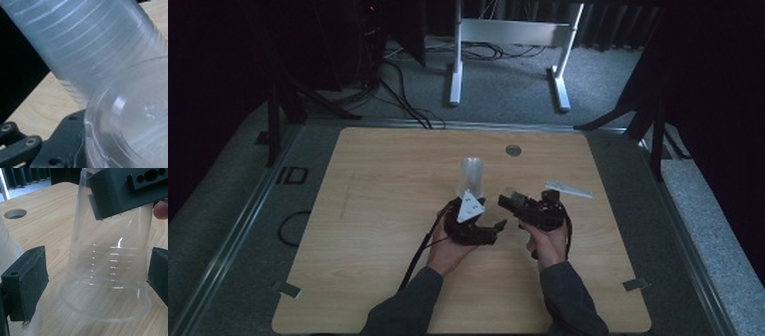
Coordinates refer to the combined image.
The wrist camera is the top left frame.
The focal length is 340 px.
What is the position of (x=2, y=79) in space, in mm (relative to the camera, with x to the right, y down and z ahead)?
(-278, -12, 1259)

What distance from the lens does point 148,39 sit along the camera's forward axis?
16.1 cm

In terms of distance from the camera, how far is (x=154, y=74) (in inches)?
4.01

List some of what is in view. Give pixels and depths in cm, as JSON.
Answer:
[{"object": "held cup", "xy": [74, 28], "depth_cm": 15.1}]

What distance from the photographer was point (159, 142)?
0.081 m

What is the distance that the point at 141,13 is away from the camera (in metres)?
0.163

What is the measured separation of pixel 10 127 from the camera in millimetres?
182

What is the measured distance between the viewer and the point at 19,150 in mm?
164

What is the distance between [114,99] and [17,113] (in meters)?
0.487

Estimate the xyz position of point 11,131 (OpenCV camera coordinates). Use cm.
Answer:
(-3.6, 2.5, 17.9)

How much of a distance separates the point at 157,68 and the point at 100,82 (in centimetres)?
5.6

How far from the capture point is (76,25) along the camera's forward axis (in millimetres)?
151

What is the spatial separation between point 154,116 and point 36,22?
8.4 cm

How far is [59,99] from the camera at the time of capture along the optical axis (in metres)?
0.508
